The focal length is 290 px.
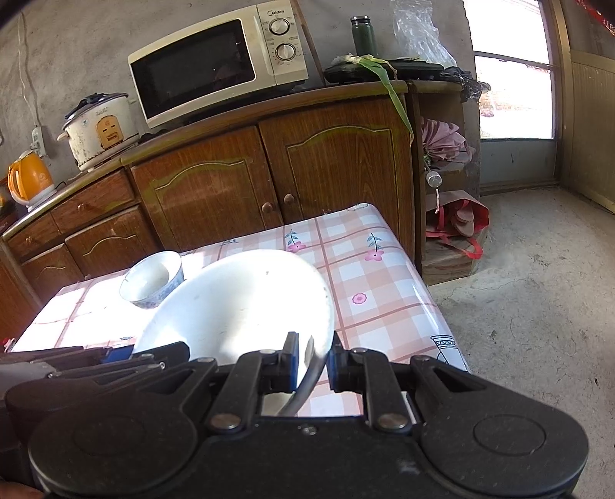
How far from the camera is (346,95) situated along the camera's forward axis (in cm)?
57.4

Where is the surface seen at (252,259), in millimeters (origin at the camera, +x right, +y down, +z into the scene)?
(-37, -7, 188)

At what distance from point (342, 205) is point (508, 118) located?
142.8cm

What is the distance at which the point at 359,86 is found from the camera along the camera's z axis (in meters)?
0.563

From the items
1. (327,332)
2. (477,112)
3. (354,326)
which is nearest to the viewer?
(327,332)

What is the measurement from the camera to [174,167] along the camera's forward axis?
0.651m

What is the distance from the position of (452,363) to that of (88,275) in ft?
3.584

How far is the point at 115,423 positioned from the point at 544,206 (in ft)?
6.203

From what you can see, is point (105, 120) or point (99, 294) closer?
point (99, 294)

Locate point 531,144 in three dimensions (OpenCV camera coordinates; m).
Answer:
(1.426, -0.806, 1.278)

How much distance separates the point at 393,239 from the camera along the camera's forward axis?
0.470 metres

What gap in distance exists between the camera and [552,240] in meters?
0.993

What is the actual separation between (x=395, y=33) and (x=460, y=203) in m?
0.683

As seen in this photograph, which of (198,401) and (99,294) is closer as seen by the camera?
(198,401)

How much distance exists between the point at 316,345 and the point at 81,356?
159 mm

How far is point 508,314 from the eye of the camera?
2.559 ft

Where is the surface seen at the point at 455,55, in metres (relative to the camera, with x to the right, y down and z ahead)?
(0.650, -0.948, 0.869)

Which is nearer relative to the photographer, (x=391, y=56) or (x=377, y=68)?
(x=377, y=68)

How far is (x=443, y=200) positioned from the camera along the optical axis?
960 millimetres

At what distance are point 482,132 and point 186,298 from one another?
1.751 meters

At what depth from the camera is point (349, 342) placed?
0.329m

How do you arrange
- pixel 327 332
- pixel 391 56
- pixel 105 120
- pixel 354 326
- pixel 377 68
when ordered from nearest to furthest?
1. pixel 327 332
2. pixel 354 326
3. pixel 377 68
4. pixel 105 120
5. pixel 391 56

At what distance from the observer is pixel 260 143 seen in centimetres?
64.1
